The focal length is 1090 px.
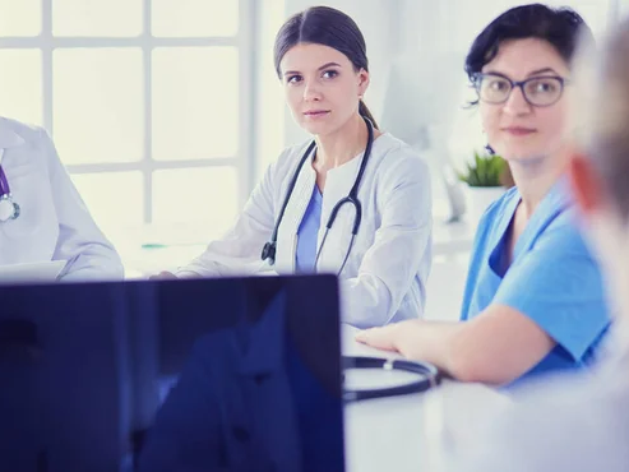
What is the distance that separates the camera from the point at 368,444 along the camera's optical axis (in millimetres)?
1414

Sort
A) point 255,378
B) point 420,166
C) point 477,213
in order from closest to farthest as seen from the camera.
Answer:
point 255,378, point 420,166, point 477,213

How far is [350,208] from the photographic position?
8.09 feet

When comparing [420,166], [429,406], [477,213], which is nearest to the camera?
[429,406]

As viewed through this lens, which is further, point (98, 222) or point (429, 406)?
point (98, 222)

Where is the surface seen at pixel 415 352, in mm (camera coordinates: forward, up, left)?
(1739, -186, -161)

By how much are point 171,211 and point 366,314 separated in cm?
231

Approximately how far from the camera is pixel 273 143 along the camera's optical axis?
4.32 metres

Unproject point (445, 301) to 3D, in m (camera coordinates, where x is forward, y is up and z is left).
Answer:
(3.45, -0.21, -0.41)

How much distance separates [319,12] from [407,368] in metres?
1.13

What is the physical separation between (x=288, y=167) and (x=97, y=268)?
524 millimetres

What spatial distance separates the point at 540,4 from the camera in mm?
1923

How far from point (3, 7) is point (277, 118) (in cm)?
111

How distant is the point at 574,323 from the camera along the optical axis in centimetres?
161

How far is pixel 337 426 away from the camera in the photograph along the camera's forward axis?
1148 mm

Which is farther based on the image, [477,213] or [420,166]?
[477,213]

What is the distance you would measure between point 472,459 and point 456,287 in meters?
2.59

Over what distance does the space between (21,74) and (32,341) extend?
3.07 metres

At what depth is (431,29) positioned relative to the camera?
4.36 m

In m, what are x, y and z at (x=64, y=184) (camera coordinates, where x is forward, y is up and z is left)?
(2.70, 0.13, 0.62)

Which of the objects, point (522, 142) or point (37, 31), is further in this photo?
point (37, 31)

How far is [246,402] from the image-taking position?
1134mm

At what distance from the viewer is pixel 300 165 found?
2644mm
